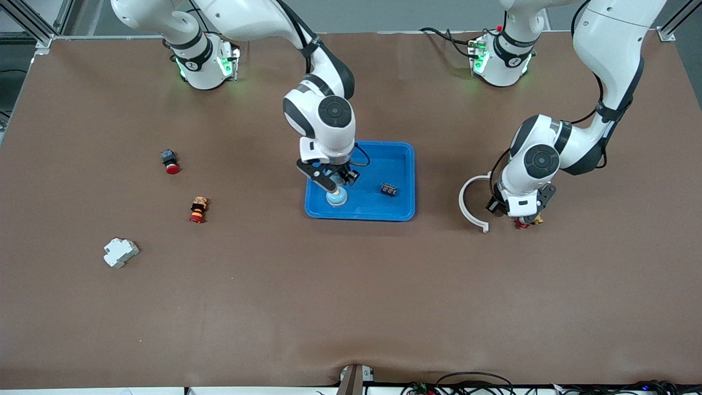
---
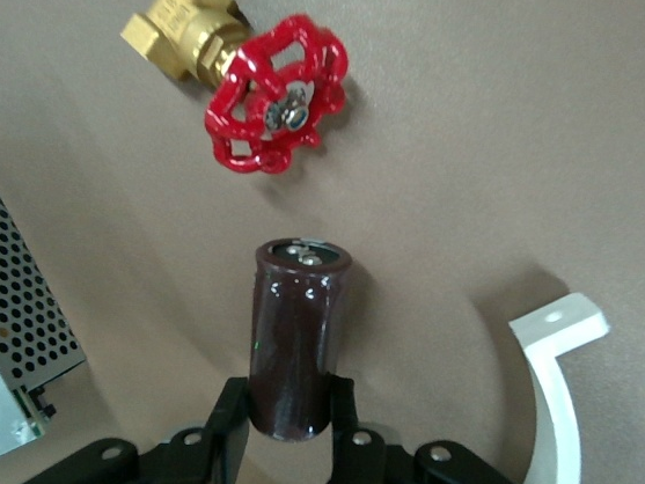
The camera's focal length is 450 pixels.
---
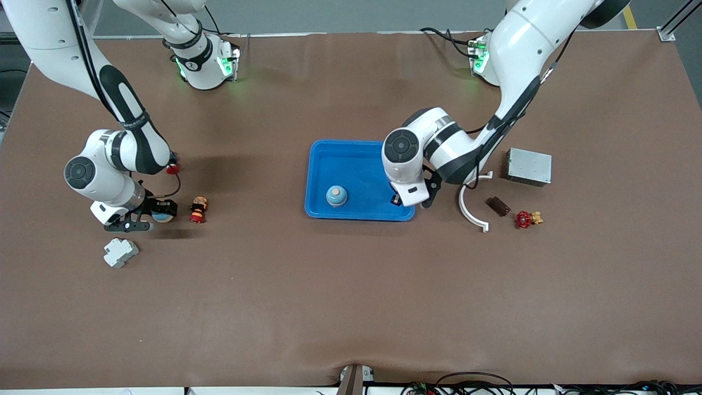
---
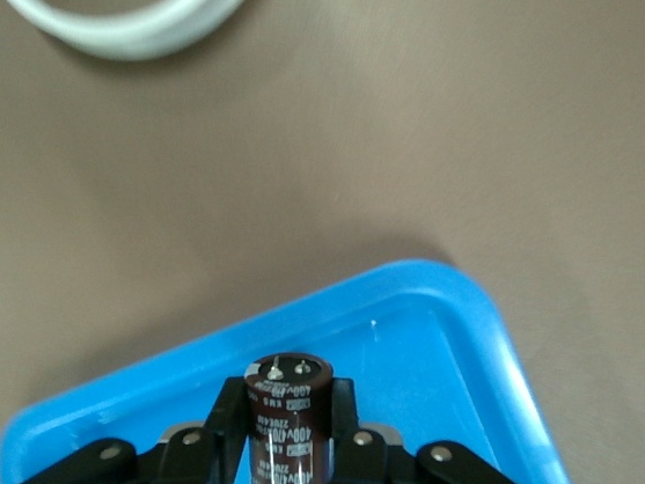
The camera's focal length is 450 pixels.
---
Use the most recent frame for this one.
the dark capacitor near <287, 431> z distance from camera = 13.9 centimeters
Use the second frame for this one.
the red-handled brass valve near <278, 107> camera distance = 12.9 centimeters
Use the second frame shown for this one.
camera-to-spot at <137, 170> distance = 17.8 centimeters
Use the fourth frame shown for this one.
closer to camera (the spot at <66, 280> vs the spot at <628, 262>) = The spot at <628, 262>
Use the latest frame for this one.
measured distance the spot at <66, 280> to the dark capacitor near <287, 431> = 17.8 centimeters
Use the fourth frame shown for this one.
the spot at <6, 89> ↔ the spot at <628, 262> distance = 33.3 centimeters
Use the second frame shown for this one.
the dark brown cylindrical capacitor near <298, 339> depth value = 14.2 centimeters
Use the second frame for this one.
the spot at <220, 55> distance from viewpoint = 14.2 centimeters
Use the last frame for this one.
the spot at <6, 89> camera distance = 25.1 centimeters
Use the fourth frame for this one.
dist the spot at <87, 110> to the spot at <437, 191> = 19.1 centimeters
